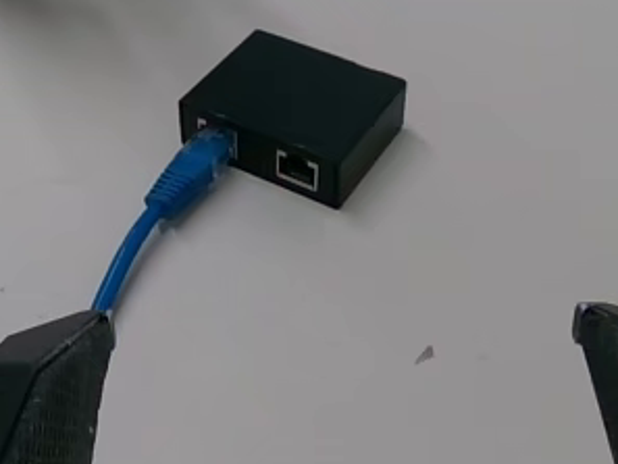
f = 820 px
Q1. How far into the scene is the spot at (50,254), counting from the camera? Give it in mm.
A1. About 220 mm from the camera.

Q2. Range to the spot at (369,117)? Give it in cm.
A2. Maybe 23.8 cm.

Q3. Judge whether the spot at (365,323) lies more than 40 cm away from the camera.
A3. no

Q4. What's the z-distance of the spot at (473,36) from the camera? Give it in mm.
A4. Close to 299 mm.

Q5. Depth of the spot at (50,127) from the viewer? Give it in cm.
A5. 25.4 cm or so.

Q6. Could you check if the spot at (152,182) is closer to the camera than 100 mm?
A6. no

